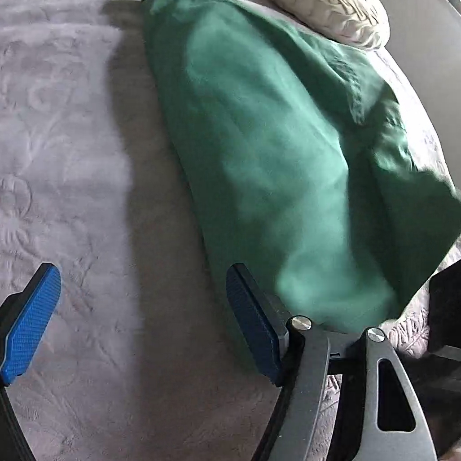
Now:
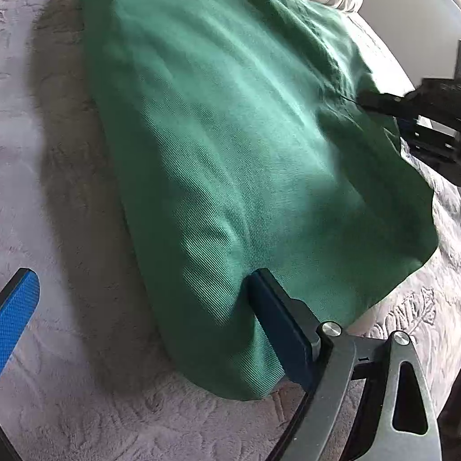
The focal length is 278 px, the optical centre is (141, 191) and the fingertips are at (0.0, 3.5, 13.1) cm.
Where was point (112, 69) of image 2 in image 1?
[189, 122]
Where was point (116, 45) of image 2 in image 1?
[191, 102]
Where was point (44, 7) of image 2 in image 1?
[118, 46]
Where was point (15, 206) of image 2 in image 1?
[116, 236]
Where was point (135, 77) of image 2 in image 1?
[209, 130]
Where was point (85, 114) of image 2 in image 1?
[170, 157]
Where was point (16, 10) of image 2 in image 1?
[91, 45]
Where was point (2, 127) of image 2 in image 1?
[97, 164]
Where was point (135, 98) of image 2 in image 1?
[210, 149]
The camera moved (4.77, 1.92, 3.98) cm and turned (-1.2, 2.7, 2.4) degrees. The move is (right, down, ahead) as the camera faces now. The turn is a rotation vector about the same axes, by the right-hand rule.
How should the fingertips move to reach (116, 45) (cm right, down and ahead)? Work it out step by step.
Same point in image 1: (191, 102)
Lens distortion: too large to triangulate
Depth ~ 14.7 cm
Right of the camera ~ -1.4 cm
Down from the camera ~ -8.6 cm
Offset = (right, down, depth) - fingertips = (-1.4, -8.6, 14.7) - (0.0, 3.5, 13.1) = (-1.4, -12.1, 1.6) cm
Between the fingers? no
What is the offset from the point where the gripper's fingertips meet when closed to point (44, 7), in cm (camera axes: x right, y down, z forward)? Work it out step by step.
Same point in image 1: (118, 46)
Lens distortion: too large to triangulate
Depth ~ 20.1 cm
Right of the camera ~ -8.8 cm
Down from the camera ~ -16.7 cm
Offset = (right, down, depth) - fingertips = (-8.8, -16.7, 20.1) - (0.0, 3.5, 13.1) = (-8.8, -20.2, 7.0) cm
Between the fingers? no
